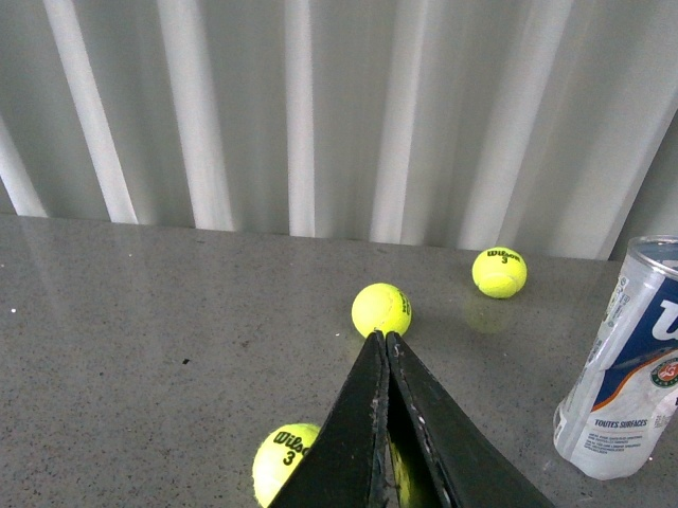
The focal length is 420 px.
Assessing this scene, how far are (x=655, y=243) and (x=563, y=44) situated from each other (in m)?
0.332

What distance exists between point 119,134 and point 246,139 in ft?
0.584

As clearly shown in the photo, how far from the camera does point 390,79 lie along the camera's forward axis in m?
0.550

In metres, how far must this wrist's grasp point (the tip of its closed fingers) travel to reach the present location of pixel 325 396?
0.334

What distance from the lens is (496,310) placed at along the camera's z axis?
0.553 metres

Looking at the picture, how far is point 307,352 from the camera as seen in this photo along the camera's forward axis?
0.465 metres

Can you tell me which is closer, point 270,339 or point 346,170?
point 270,339

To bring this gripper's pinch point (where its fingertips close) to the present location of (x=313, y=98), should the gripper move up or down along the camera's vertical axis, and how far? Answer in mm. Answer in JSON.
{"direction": "up", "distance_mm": 233}

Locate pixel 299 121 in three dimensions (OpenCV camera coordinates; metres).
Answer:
(-0.054, -0.190, 0.576)

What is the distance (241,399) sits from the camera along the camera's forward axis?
1.333ft

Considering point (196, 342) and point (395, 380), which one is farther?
point (196, 342)

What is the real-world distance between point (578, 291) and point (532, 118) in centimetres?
25.6

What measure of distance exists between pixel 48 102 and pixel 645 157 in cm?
84.7

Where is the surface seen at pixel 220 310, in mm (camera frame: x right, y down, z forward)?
(-144, 61, 516)

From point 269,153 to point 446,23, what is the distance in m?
0.292

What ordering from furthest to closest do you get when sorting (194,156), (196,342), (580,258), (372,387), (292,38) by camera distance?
(580,258)
(194,156)
(292,38)
(196,342)
(372,387)

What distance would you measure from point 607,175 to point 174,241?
0.649 metres

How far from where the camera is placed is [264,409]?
398 millimetres

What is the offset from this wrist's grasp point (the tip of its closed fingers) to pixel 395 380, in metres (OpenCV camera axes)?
(0.002, 0.001, -0.021)

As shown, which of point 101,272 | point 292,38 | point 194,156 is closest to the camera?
point 292,38

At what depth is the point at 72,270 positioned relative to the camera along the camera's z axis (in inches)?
22.36

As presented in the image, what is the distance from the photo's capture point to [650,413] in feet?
1.062

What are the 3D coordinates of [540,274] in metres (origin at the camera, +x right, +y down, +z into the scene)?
(0.308, 0.022, 0.641)

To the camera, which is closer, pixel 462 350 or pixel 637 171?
pixel 462 350

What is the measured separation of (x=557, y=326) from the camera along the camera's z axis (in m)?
0.534

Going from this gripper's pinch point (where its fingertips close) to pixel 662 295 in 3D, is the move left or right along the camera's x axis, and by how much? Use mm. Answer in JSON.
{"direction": "right", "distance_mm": 196}

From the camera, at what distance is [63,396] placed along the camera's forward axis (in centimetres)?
39.7
